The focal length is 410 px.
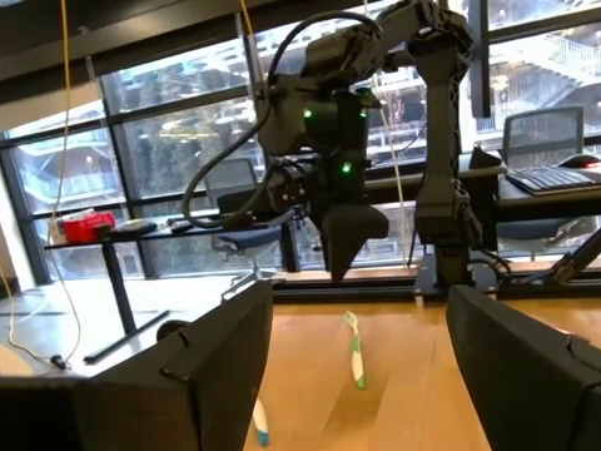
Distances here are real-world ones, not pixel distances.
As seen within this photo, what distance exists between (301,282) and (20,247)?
4.806m

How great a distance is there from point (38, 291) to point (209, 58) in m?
3.197

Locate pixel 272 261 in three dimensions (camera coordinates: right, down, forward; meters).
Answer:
(-0.238, 0.311, 3.541)

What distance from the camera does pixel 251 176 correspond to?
3.553 metres

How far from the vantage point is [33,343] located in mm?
3178

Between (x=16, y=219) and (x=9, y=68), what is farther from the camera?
(x=16, y=219)

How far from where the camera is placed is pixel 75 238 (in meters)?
2.591

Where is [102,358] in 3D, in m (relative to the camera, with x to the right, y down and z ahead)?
(-1.316, 0.888, 2.743)

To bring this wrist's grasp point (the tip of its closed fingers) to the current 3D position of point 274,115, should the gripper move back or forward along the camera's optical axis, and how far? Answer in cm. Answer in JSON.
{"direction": "forward", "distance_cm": 29.1}

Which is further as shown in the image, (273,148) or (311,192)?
(311,192)

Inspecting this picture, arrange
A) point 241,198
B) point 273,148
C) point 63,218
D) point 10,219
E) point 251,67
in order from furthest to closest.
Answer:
1. point 10,219
2. point 251,67
3. point 63,218
4. point 241,198
5. point 273,148

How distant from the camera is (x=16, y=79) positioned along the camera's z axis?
3.952m

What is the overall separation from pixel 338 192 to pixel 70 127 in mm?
4386

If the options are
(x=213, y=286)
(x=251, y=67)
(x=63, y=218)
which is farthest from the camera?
(x=213, y=286)

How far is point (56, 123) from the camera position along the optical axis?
409.3 centimetres

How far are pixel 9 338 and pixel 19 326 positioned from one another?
296mm

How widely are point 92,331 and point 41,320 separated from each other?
833 mm

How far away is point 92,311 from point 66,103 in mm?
1895

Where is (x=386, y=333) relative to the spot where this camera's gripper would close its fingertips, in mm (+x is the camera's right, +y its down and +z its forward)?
(105, 131, 451)

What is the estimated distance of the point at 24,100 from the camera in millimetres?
3998

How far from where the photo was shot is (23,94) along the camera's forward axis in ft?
13.067

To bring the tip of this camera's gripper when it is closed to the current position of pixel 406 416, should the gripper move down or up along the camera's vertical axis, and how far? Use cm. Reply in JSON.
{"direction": "down", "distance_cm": 16.5}

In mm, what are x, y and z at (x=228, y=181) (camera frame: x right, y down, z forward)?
(-602, -375, 3475)

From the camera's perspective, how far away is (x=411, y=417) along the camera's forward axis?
38.2 centimetres

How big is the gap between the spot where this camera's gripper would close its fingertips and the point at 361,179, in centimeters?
35.9

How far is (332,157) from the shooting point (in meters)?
0.439

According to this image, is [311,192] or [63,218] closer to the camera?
[311,192]
